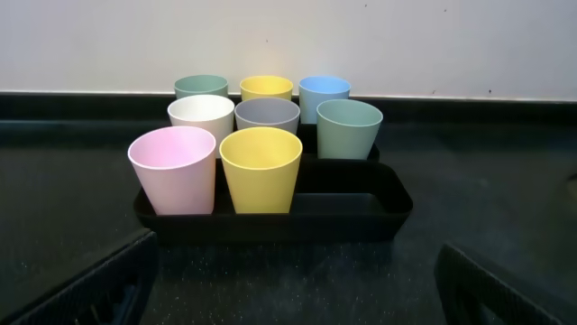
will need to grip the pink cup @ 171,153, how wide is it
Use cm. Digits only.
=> 6.4
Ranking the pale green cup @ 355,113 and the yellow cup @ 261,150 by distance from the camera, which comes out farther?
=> pale green cup
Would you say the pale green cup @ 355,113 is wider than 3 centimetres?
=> Yes
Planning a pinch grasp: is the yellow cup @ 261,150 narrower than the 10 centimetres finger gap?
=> Yes
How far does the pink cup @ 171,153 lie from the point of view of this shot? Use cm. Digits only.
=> 27.7
